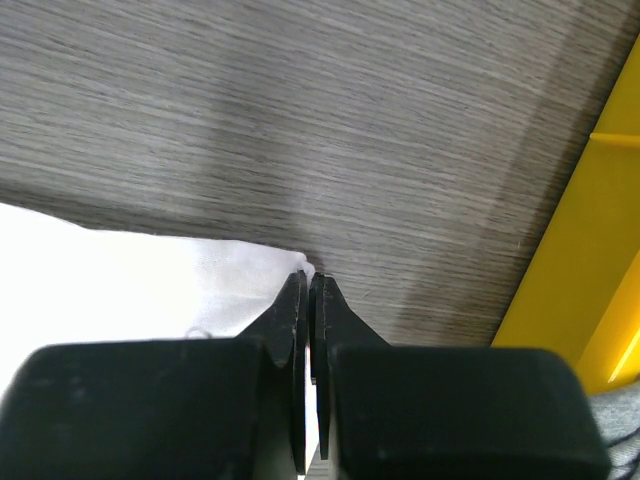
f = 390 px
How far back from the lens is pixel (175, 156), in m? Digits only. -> 0.130
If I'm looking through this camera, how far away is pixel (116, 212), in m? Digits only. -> 0.131
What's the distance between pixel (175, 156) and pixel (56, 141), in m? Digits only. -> 0.035
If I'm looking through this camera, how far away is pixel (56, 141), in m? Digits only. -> 0.120
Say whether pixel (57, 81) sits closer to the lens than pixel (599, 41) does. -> Yes
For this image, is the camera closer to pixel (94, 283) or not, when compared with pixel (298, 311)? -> No
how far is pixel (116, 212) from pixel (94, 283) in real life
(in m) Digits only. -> 0.025
